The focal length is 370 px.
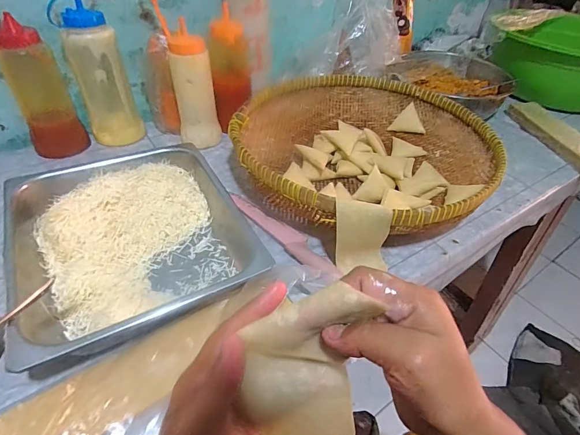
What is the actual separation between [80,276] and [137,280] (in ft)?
0.205

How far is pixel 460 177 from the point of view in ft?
2.066

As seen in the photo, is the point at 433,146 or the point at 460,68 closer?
the point at 433,146

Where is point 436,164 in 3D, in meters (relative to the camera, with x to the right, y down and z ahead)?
(0.280, -0.101, 0.680)

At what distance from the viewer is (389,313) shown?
201mm

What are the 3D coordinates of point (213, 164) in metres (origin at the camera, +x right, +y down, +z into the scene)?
(-0.130, -0.092, 0.662)

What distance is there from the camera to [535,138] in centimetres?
75.8

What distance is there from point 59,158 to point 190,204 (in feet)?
1.021

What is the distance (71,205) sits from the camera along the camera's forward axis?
508mm

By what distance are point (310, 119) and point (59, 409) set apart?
604 millimetres

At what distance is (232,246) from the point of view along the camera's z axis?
522mm

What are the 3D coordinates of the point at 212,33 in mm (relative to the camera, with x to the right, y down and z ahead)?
(-137, -331, 682)

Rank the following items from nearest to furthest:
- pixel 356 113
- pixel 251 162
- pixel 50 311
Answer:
pixel 50 311
pixel 251 162
pixel 356 113

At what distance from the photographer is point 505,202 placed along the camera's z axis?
1.999ft

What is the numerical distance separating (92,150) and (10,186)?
207mm

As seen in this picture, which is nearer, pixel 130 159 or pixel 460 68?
pixel 130 159

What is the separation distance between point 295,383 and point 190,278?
28.5 cm

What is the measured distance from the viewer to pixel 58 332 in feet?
1.420

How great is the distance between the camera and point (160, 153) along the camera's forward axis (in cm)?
63.4

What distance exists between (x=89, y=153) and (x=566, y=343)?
4.799 feet

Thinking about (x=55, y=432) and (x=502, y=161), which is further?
(x=502, y=161)

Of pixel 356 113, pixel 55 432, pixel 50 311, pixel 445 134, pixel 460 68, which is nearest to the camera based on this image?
pixel 55 432

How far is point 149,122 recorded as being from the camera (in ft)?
2.646
